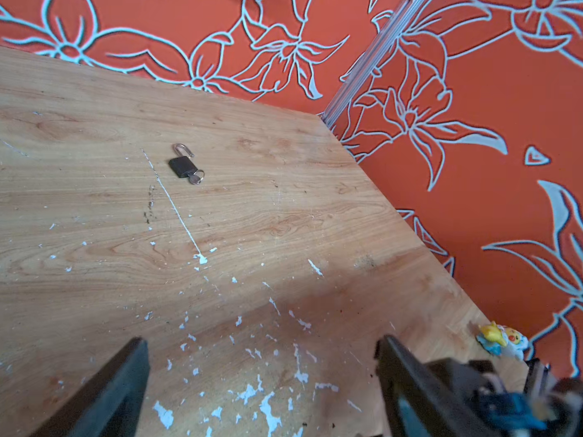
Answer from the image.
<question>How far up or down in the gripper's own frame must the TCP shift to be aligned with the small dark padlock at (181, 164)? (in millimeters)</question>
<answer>58 mm down</answer>
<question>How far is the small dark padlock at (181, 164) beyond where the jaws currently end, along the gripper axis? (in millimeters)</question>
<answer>312 mm</answer>
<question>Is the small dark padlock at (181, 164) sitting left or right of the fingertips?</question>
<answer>left</answer>
